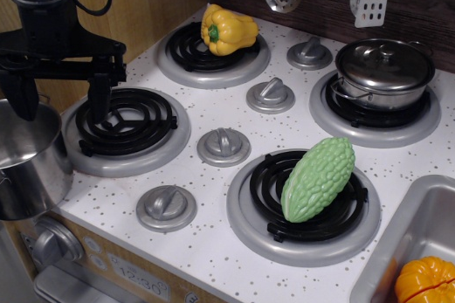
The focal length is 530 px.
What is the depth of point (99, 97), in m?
0.401
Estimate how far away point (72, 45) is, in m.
0.379
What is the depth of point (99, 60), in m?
0.390
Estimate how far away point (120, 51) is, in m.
0.383
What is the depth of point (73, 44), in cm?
38.2
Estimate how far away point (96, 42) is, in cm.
38.6
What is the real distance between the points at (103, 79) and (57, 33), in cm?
4.5
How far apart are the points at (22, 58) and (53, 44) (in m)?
0.043
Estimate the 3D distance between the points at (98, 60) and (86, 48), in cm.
1.3
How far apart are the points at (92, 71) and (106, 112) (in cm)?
3.6
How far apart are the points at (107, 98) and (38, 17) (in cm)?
7.7
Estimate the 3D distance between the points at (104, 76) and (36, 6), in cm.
6.9
